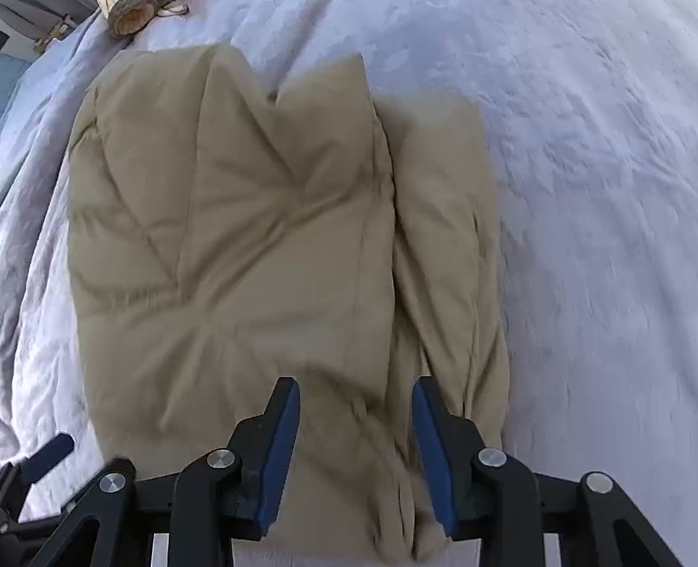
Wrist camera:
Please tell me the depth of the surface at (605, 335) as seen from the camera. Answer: 17.7 cm, roughly.
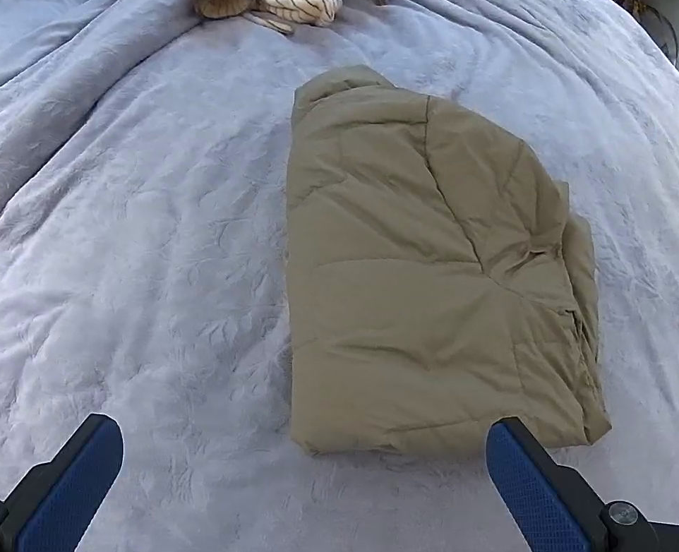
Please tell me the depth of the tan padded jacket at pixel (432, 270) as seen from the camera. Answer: 31.6 cm, roughly.
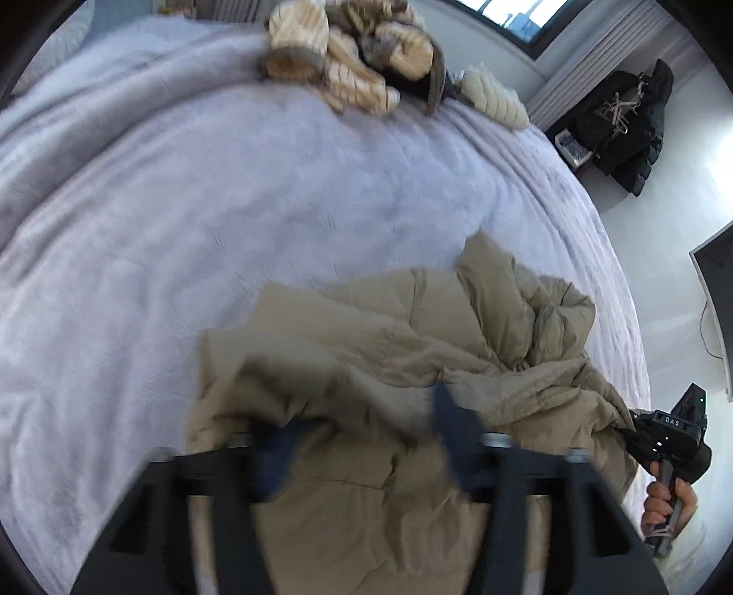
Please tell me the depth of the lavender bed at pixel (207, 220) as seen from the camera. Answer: 23.6 cm, roughly.
